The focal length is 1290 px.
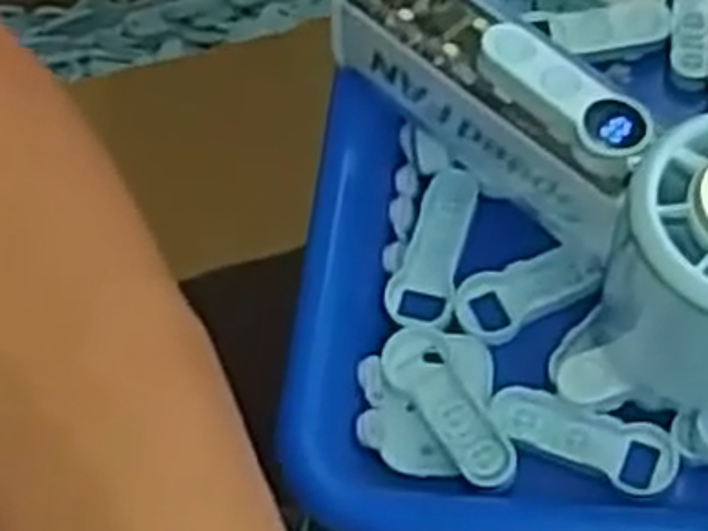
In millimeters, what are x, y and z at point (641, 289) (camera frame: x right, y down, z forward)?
(77, 6, 341)

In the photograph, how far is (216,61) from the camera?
690 millimetres

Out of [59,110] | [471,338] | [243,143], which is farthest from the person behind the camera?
[243,143]

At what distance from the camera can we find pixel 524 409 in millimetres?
343

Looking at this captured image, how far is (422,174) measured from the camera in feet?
1.226

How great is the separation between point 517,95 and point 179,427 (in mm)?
119

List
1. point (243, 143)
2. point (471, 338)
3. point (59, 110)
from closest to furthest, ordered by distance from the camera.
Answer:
point (59, 110), point (471, 338), point (243, 143)

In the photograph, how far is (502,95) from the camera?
1.056 feet

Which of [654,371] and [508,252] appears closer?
[654,371]

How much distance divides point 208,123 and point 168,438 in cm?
43.4

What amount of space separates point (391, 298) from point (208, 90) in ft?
1.147

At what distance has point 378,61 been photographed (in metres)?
0.345

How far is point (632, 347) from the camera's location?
330 mm

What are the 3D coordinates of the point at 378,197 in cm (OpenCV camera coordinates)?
(0.7, -1.9, 36.9)

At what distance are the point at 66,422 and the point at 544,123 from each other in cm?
13.3

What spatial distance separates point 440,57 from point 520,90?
0.079 ft

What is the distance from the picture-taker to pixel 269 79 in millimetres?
680

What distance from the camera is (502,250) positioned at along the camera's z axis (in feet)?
1.173

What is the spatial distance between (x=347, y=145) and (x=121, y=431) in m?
0.130

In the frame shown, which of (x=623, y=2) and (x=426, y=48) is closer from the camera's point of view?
(x=426, y=48)

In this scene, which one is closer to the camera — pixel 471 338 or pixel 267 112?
pixel 471 338

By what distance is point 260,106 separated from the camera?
678 millimetres

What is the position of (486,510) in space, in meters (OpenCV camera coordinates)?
(0.032, 0.060, 0.314)
